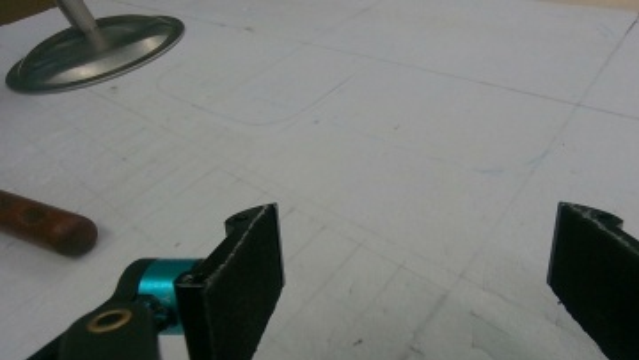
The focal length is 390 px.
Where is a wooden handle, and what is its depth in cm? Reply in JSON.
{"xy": [45, 226], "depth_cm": 15.9}
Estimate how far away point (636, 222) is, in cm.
14.4
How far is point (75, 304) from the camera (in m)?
0.150
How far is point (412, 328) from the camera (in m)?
0.127
